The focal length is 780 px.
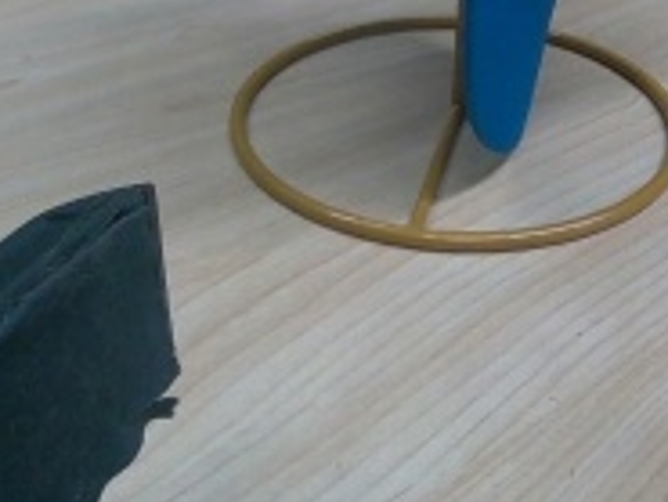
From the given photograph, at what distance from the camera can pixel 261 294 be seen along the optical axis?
20.8 centimetres

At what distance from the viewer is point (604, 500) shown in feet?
0.50

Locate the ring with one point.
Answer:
[420, 236]

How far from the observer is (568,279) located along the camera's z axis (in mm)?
204

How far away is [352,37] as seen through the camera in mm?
328

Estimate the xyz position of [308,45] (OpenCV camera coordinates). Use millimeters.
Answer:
(-9, -84, 317)

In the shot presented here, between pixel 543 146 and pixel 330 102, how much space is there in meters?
0.08

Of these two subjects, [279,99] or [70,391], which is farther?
[279,99]

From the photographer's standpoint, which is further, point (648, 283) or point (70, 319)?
point (648, 283)

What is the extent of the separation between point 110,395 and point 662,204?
0.625 ft

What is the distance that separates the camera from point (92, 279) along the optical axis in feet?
0.26

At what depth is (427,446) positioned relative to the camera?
16.7cm

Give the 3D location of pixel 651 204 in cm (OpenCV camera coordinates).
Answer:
(9.7, -1.4, 22.7)

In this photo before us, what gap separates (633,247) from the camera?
0.697ft

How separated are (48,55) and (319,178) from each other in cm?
14.5

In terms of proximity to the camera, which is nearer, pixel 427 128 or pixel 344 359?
pixel 344 359

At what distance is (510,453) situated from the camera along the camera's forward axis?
6.44 inches

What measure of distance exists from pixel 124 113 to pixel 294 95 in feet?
0.19
